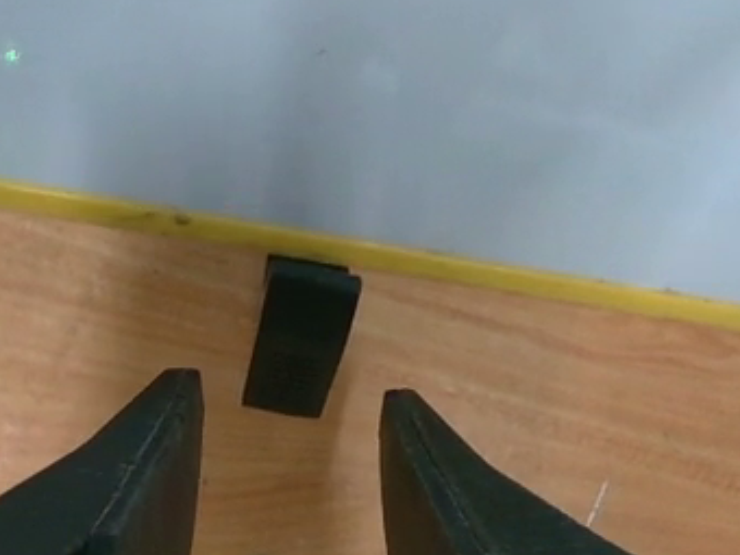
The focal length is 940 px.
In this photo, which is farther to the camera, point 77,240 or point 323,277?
point 77,240

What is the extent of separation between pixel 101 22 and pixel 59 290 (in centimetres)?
6.5

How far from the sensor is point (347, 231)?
140 mm

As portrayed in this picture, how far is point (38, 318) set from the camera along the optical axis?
16.0cm

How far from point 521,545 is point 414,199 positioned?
6.1 centimetres

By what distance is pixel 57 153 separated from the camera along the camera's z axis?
12.7cm

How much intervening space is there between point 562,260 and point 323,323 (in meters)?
0.037

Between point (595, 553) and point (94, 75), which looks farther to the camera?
point (94, 75)

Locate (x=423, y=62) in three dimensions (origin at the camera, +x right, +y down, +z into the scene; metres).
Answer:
(0.006, -0.026, 0.115)

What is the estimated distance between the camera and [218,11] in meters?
0.109

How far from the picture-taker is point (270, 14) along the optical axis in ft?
0.359

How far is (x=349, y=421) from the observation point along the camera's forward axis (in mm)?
172

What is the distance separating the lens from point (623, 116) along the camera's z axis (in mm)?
122

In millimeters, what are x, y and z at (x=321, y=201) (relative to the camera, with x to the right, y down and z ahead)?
(-7, -11, 135)

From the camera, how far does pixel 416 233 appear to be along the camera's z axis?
140 mm

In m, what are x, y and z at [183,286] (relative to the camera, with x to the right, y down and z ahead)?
(-0.033, 0.002, 0.166)

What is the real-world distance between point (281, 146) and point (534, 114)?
33 mm

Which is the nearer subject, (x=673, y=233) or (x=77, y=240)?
(x=673, y=233)

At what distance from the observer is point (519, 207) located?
0.135 m

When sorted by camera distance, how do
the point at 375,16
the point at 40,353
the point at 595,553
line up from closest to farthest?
1. the point at 595,553
2. the point at 375,16
3. the point at 40,353

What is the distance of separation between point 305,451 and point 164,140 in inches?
2.72

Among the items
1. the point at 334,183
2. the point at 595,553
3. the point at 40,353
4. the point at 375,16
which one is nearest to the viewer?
the point at 595,553

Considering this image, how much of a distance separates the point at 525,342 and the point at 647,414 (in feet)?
0.092
